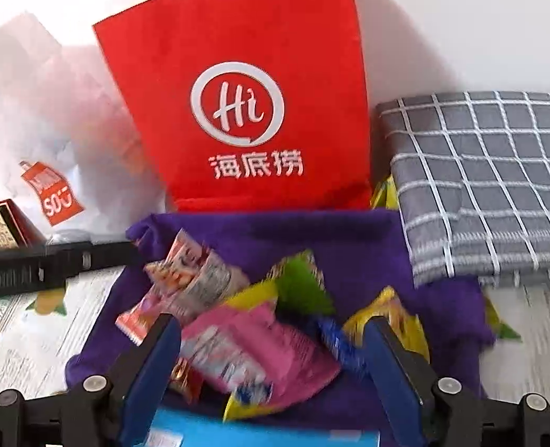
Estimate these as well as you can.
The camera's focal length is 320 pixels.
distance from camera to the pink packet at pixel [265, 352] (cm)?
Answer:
Around 19.7 cm.
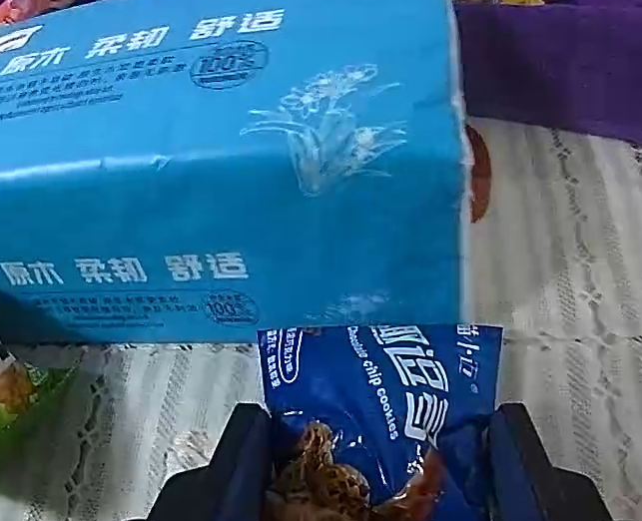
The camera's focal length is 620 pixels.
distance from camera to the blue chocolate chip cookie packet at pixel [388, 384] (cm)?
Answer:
Around 11.3 cm.
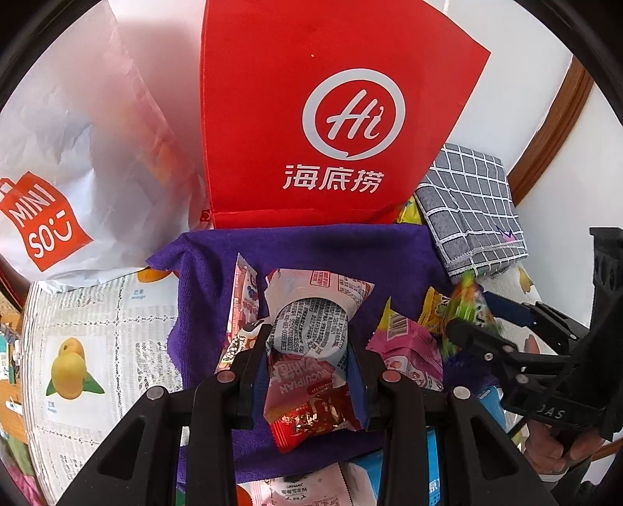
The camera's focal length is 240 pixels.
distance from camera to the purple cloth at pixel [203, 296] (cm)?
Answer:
Around 19.3 cm.
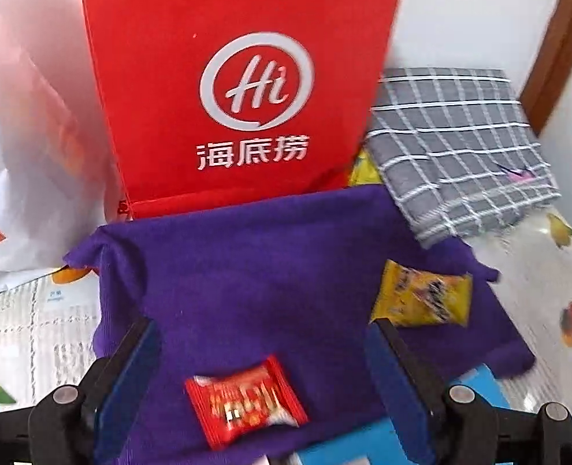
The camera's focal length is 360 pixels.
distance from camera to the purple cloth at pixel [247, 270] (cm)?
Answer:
Around 31.6 cm.
